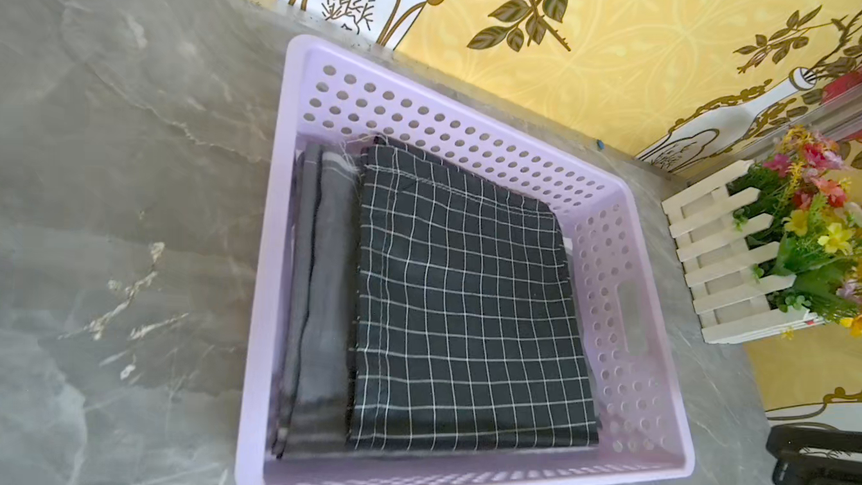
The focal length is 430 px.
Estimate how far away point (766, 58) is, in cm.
53.6
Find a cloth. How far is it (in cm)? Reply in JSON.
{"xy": [470, 352], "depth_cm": 31.7}
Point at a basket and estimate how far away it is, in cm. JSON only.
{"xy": [346, 100], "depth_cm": 31.2}
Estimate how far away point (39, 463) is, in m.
0.203
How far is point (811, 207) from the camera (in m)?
0.467
